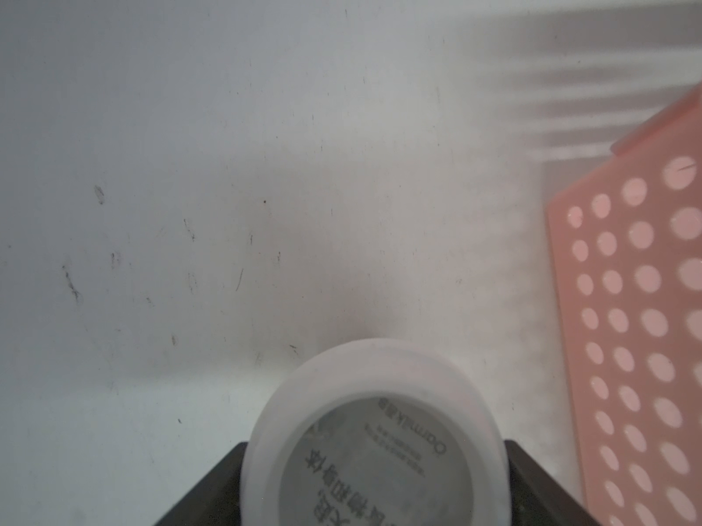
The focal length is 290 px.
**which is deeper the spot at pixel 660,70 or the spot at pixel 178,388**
the spot at pixel 660,70

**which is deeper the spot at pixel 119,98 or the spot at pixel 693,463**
the spot at pixel 119,98

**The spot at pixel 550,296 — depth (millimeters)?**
152 millimeters

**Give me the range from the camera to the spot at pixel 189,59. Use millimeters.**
163 millimeters

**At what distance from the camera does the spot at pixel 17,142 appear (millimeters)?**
155 millimeters

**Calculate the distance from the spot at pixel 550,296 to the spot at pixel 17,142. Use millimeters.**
280 millimeters

